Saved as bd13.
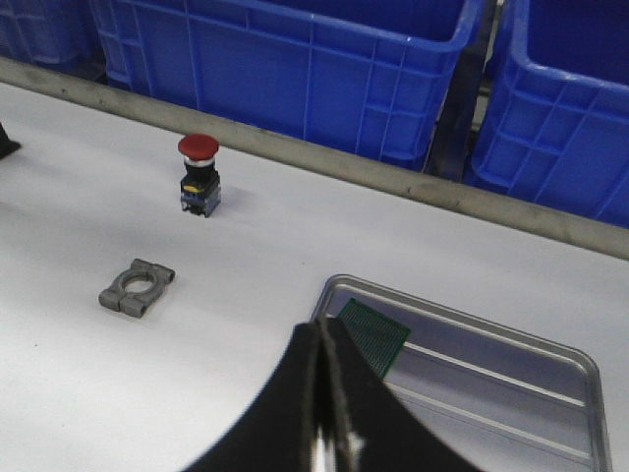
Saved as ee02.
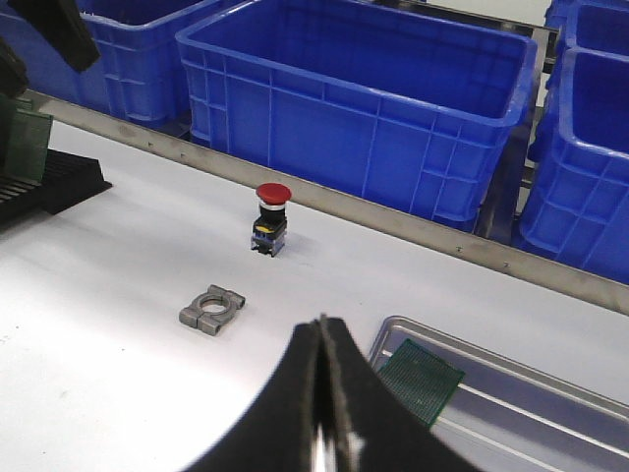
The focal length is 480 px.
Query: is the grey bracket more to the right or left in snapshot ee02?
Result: Left.
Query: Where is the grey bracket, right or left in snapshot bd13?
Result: Left.
